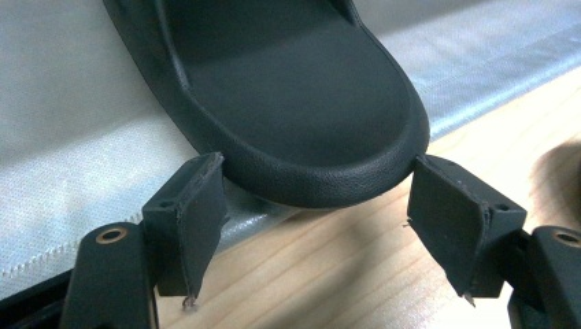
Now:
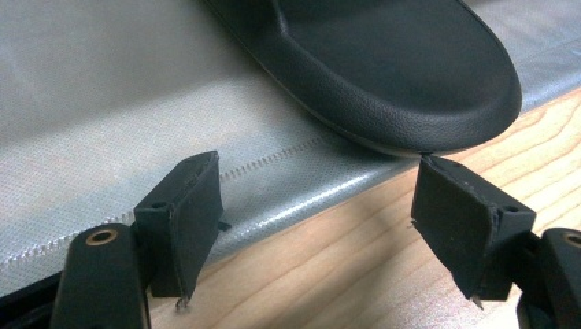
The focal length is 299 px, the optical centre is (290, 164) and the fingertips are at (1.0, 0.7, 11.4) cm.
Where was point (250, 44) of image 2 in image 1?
[157, 90]
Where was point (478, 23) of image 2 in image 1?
[383, 55]
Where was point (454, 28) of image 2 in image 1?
[360, 62]
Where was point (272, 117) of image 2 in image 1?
[189, 153]
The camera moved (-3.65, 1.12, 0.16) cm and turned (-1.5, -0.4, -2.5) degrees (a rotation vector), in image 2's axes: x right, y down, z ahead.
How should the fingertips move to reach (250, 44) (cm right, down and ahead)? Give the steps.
In image 1: (157, 90)
Lens distortion: small
With the camera's turn undone = (157, 90) rotated by (1.5, 0.4, 2.5) degrees = (162, 76)
Shift in x = 162 - 250 = -88 px
Pixels from centre = 162 - 290 = -128 px
Depth = (focal length * move right - pixels from centre * move ahead) / shift = (299 * (-3.65) - (-128) * 0.16) / (-88) = (-1091.35 - (-20.48)) / (-88) = -1070.87 / (-88) = 12.2 cm
Right of the camera = (x - centre x) * depth / focal length = (250 - 290) * 12.2 / 299 = -1.6 cm
Down from the camera = (y - centre y) * depth / focal length = (44 - 164) * 12.2 / 299 = -4.9 cm
Offset = (right, down, depth) - fingertips = (-1.6, -4.9, 12.2) - (1.0, 0.7, 11.4) = (-2.6, -5.6, 0.8) cm
Between the fingers? no
